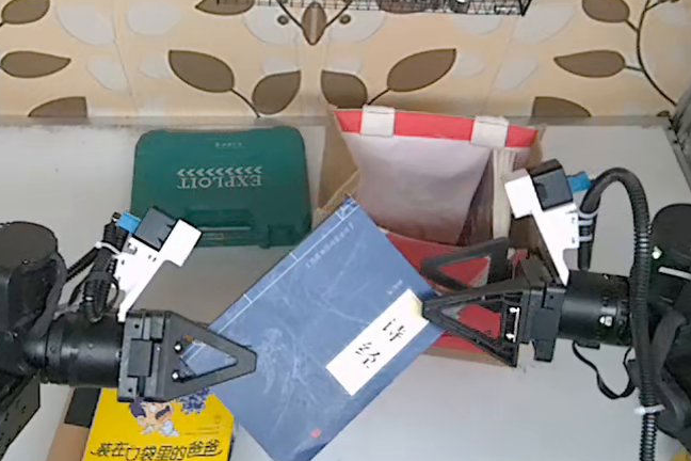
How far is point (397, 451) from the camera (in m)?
0.895
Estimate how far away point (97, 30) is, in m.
1.124
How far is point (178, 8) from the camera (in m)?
1.093
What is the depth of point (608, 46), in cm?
114.9
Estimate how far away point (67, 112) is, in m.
1.241
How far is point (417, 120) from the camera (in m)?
0.908
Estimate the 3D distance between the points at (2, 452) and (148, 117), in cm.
77.7
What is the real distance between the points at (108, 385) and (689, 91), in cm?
102.4
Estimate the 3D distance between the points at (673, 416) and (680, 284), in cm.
9.3
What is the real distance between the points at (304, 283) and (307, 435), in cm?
11.7
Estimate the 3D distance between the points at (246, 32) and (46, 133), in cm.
35.4
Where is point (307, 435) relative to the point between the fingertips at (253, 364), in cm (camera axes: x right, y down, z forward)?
4.2, 5.5, -0.2
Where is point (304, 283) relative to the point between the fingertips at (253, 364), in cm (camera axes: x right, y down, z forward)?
4.0, -6.2, 0.8
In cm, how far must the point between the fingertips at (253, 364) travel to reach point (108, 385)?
11.1
